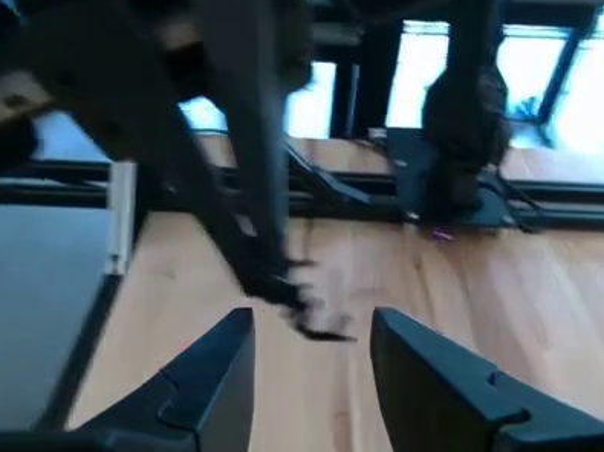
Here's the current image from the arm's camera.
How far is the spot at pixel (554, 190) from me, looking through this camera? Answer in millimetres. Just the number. 629
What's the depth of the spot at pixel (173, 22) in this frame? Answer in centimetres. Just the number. 13.6
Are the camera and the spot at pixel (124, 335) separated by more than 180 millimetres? yes
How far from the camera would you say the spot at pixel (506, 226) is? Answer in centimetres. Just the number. 56.8
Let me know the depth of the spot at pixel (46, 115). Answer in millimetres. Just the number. 147
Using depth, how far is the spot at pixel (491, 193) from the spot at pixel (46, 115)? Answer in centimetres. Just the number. 54.8
